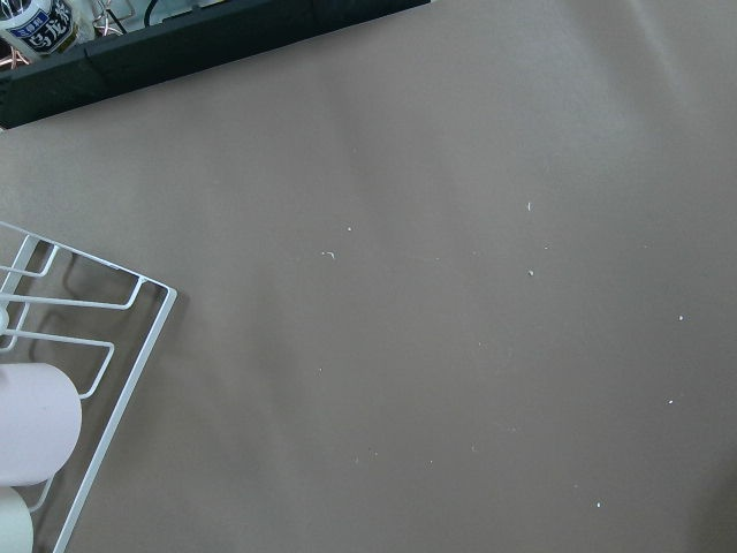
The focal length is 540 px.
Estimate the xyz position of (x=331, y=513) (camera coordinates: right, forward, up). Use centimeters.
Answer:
(-2.8, 39.8, -17.3)

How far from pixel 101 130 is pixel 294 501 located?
0.35m

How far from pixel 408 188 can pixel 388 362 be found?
0.14 meters

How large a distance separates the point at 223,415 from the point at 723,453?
0.38 metres

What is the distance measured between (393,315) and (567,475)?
0.17 metres

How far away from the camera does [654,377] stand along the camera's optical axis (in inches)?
16.09

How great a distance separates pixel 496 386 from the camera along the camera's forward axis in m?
0.41

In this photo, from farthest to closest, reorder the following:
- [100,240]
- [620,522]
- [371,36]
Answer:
[371,36]
[100,240]
[620,522]

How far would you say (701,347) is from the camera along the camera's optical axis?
41.2cm

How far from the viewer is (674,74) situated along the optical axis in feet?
1.50

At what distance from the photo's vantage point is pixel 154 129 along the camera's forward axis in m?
0.46

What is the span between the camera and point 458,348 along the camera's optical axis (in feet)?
1.37

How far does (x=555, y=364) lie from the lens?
41.3 cm

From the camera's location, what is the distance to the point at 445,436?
1.330 ft

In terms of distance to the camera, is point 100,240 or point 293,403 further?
point 100,240

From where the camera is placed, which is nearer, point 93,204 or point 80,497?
point 80,497

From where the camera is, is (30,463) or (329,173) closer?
(30,463)

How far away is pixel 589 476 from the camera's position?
39.6cm

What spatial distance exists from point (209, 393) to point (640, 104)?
0.43 meters

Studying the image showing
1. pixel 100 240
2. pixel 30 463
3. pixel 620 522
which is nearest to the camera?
pixel 30 463

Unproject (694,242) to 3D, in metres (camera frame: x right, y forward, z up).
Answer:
(0.261, 0.428, 0.030)

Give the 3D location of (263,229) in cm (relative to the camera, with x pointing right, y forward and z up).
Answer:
(-8.7, 44.1, 4.1)

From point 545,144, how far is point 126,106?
0.36 m
